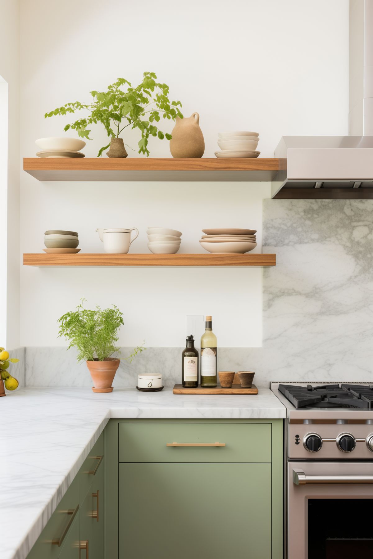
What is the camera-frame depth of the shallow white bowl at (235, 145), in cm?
226.8
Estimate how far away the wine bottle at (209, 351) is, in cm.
229.5
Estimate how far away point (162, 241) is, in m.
2.275
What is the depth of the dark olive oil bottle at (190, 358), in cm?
230.1
